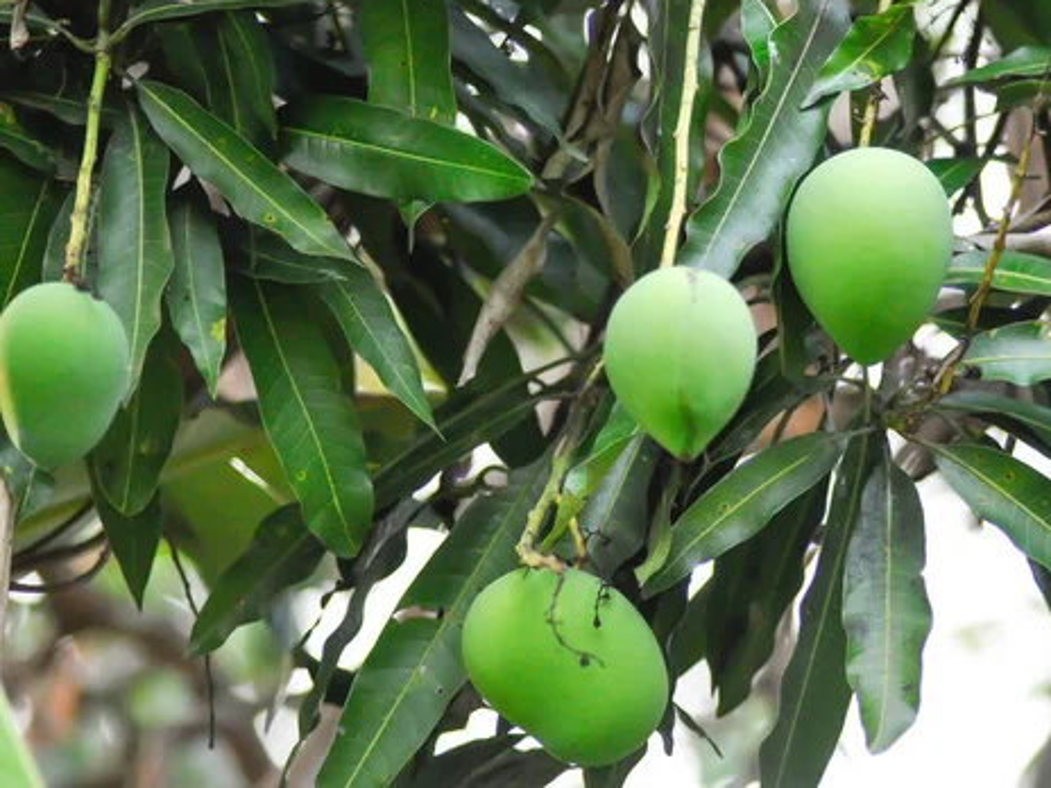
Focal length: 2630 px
In this picture, how far from the camera is the green leaf located at (x=886, y=601) in m? Return JSON.

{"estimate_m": 1.3}

The spot at pixel (x=272, y=343) or the unripe mango located at (x=870, y=247): which one is nearer the camera? Return JSON.

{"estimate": "unripe mango located at (x=870, y=247)"}

depth from camera for the spot at pixel (x=329, y=467)
I need it in m. Return JSON.

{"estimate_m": 1.4}

How far back from the lens is the spot at pixel (x=130, y=266) in m? Return JSON.

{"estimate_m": 1.3}

Estimate the distance from the camera to the spot at pixel (x=386, y=50). I need it in m. Return JSON.

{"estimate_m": 1.4}

